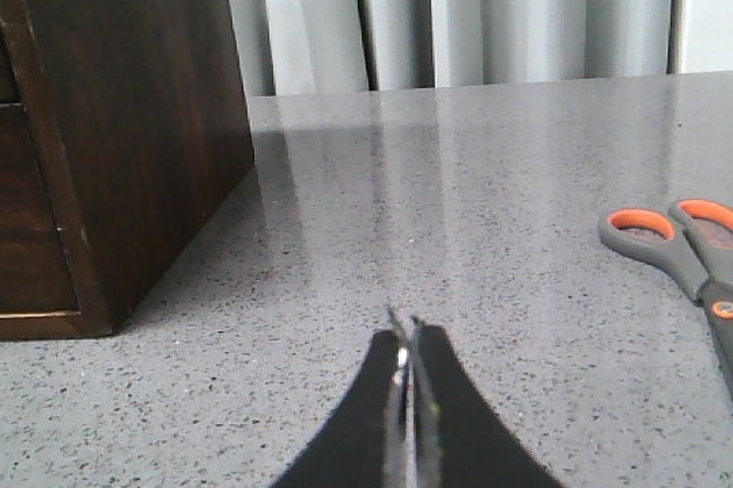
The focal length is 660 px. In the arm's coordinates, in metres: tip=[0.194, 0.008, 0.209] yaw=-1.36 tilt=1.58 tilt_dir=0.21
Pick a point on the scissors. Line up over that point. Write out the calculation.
Scissors: pixel (709, 280)
Going straight down, the gripper lands: below the picture
Gap right in the picture ≈ 0.133 m
Gap up in the picture ≈ 0.174 m
Picture right, in the arm's axes = (cos(yaw), sin(yaw)) = (cos(-1.36), sin(-1.36)) = (0.209, -0.978)
Picture up, in the arm's axes = (-sin(yaw), cos(yaw)) = (0.978, 0.209)
Move = gap right * picture right + gap up * picture up = 0.133 * (0.209, -0.978) + 0.174 * (0.978, 0.209) = (0.198, -0.094) m
Target = tip + move = (0.194, 0.008) + (0.198, -0.094) = (0.392, -0.086) m
Length of the move = sqrt(0.198^2 + (-0.094)^2) = 0.219 m
Lined up already (within 0.02 m)? 0.219 >= 0.02, so no
